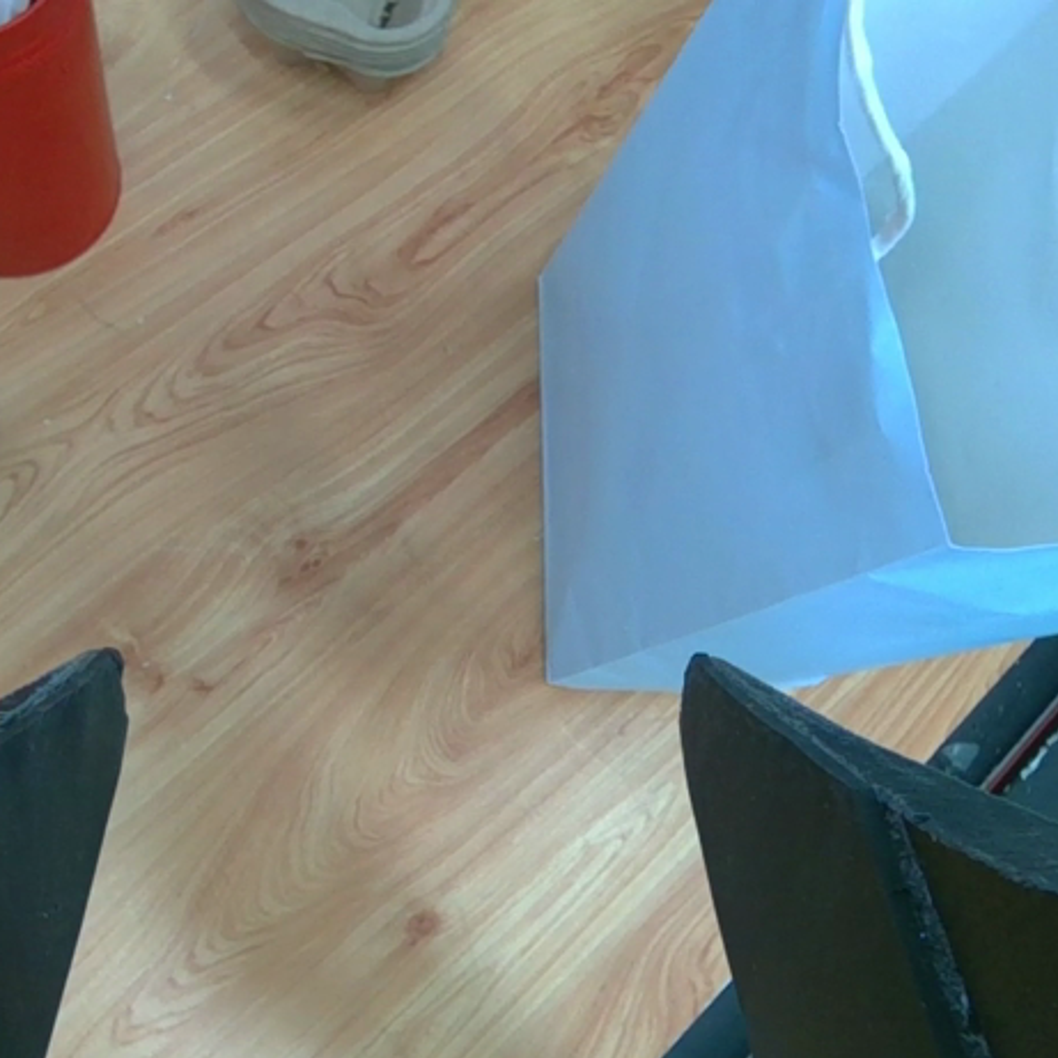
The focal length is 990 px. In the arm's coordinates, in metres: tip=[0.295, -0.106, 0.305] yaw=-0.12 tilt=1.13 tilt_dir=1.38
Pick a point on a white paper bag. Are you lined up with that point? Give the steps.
White paper bag: at (877, 526)
Spot straight below the gripper: (306, 767)
Error right in the picture ≈ 0.116 m
Error up in the picture ≈ 0.044 m
Picture right, in the arm's axes = (cos(yaw), sin(yaw)) = (cos(-0.12), sin(-0.12)) = (0.993, -0.120)
Picture up, in the arm's axes = (-sin(yaw), cos(yaw)) = (0.120, 0.993)
Move = error right × picture right + error up × picture up = 0.116 × (0.993, -0.120) + 0.044 × (0.120, 0.993) = (0.120, 0.030) m
Target = tip + move = (0.295, -0.106) + (0.120, 0.030) = (0.415, -0.076) m
Distance to move = √(0.120² + 0.030²) = 0.124 m
Lined up (within 0.02 m)? 0.124 ≥ 0.02, so no
